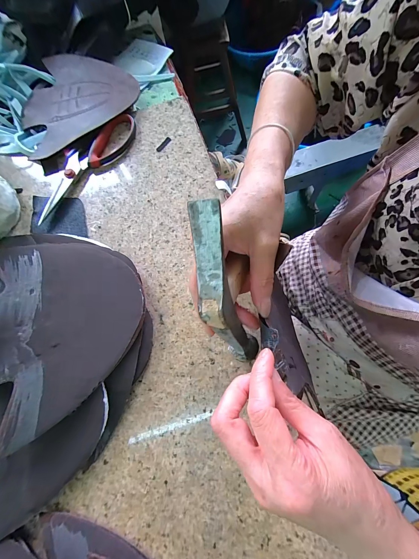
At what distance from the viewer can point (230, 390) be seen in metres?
0.163

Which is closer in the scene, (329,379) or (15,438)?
(15,438)

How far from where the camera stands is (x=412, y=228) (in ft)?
0.634

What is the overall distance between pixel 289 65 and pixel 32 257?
1.109 feet

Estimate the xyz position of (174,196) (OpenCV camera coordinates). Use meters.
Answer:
(-0.045, -0.105, 0.307)

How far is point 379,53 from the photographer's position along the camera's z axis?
18.8 cm

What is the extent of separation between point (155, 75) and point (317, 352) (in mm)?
504

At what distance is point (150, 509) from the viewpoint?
8.43 inches

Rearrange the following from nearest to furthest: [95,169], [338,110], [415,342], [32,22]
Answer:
[415,342], [338,110], [95,169], [32,22]

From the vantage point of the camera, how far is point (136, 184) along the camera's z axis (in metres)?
0.317

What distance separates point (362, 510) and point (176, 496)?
0.156m

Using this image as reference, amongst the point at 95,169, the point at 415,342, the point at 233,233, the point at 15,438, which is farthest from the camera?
the point at 95,169

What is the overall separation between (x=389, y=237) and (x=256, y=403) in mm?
195

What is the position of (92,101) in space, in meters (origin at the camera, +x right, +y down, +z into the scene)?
(-0.168, -0.255, 0.347)

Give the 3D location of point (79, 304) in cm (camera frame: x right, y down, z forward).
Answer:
(-13.0, 2.5, 24.1)

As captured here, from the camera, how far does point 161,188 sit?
312 mm

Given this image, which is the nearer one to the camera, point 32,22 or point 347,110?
point 347,110

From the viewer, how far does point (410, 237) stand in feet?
0.649

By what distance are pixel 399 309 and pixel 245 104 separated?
59.00 inches

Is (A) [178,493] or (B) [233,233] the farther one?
(A) [178,493]

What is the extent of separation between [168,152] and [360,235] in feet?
0.845

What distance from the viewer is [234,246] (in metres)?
0.181

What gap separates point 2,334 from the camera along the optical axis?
9.00 inches
